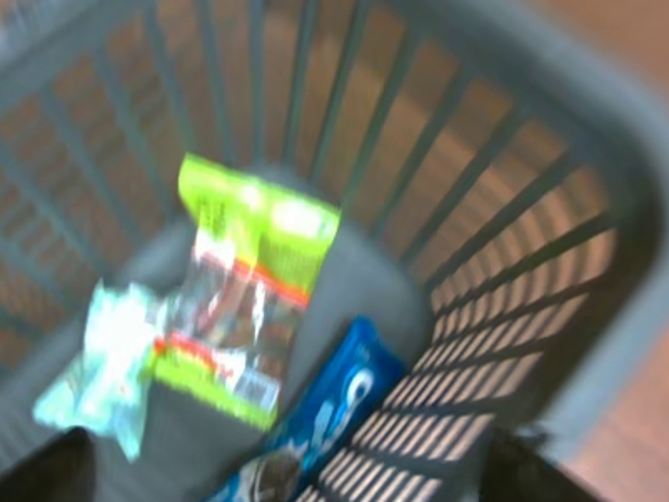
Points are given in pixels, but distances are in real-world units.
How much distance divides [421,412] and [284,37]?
0.25 metres

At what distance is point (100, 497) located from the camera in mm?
390

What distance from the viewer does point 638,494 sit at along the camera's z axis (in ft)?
1.56

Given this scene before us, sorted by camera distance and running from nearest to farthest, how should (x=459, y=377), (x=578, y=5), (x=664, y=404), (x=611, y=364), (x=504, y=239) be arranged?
(x=611, y=364) < (x=459, y=377) < (x=504, y=239) < (x=578, y=5) < (x=664, y=404)

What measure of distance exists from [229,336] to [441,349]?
159mm

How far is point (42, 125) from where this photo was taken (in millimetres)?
285

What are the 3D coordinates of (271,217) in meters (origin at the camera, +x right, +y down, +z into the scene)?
(-0.051, -0.026, 0.428)

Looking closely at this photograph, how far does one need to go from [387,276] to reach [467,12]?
0.25 metres

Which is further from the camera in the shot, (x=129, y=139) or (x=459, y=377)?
(x=129, y=139)

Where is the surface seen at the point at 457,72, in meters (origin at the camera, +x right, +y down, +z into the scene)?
(0.063, -0.093, 0.291)

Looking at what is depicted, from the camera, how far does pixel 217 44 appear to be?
1.136ft

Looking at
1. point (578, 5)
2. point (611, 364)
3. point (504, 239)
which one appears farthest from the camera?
point (578, 5)

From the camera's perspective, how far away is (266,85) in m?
0.39

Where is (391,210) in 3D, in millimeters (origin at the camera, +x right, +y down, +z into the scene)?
(42, -30, 420)

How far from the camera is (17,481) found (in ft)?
0.22

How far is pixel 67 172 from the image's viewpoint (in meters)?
0.32

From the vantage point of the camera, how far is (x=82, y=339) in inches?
16.54

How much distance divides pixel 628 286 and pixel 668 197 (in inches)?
1.56

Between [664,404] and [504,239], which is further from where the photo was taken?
[664,404]

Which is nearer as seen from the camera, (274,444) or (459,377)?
(459,377)

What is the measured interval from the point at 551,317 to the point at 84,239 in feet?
1.00

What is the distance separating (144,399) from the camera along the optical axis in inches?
15.82

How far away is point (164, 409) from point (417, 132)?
282 mm
